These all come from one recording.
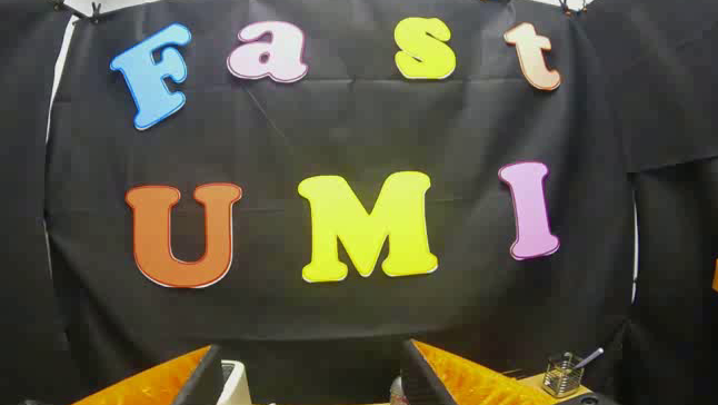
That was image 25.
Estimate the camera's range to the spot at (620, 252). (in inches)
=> 31.5 in
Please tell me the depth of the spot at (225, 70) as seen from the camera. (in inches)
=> 34.6 in
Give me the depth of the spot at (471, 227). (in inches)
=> 34.3 in
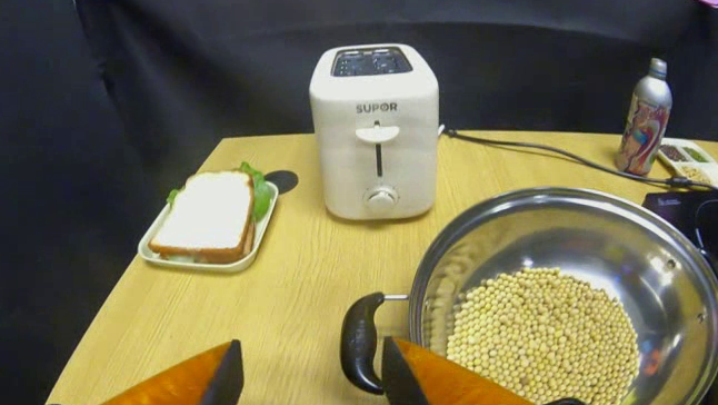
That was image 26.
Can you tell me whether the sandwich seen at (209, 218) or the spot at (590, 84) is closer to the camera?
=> The sandwich seen at (209, 218)
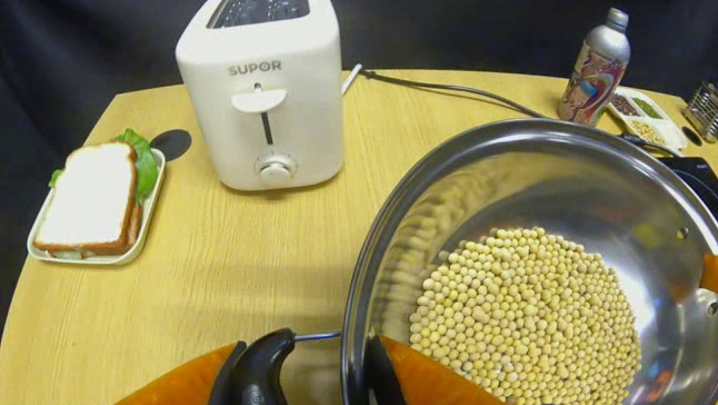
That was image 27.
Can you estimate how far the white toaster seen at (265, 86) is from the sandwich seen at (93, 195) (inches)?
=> 7.5 in
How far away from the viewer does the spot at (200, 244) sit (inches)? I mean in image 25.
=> 31.0 in
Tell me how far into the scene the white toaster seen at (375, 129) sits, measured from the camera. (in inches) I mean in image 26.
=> 11.2 in
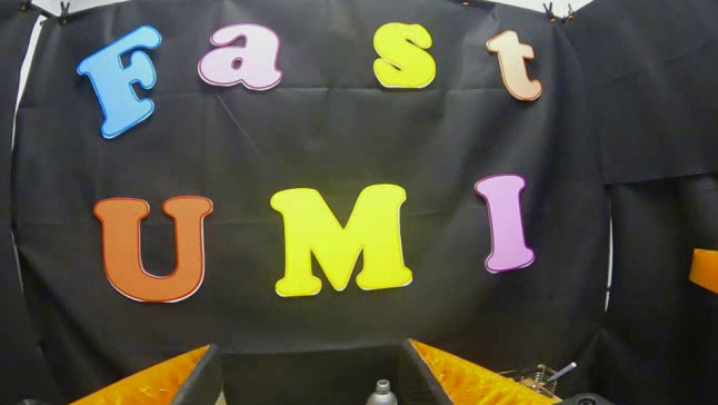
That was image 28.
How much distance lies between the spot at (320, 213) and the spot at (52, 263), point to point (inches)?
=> 27.8 in
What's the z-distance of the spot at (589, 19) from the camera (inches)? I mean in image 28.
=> 36.6 in
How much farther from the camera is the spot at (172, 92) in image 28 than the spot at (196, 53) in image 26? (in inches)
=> 11.9 in
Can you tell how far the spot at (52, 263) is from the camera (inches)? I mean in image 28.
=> 24.6 in
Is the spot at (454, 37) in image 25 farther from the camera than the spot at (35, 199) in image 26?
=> Yes
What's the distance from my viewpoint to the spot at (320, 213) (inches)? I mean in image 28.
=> 32.9 in
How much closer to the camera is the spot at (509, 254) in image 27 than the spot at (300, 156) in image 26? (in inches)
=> 10.6 in
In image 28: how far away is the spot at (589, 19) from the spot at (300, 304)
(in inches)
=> 56.4 in
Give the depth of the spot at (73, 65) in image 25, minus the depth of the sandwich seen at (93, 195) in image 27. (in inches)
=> 21.1 in
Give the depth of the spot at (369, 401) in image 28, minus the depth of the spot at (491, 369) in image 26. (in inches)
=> 13.6 in
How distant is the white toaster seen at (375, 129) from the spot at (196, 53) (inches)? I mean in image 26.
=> 16.1 in
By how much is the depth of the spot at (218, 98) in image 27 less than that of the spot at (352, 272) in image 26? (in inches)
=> 3.9 in
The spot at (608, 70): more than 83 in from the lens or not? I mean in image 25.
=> No
